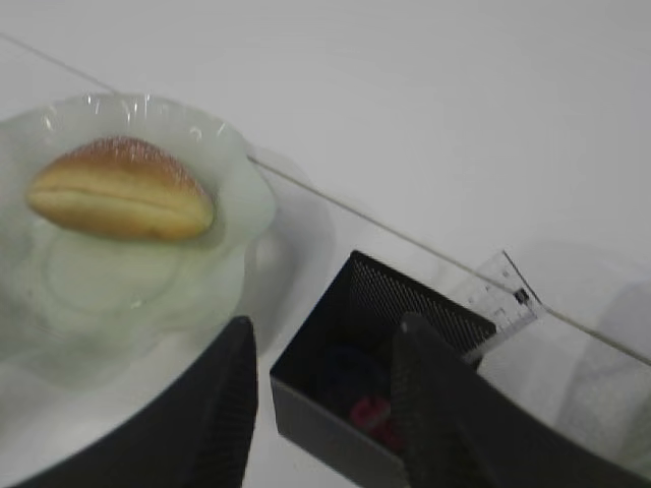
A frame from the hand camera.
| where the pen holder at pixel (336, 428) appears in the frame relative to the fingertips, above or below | below |
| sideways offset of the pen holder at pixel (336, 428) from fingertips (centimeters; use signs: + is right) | +0.6 |
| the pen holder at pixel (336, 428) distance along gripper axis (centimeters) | 5.1 |
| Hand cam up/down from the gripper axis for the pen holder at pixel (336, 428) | down |
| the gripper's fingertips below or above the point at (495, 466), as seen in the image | above |
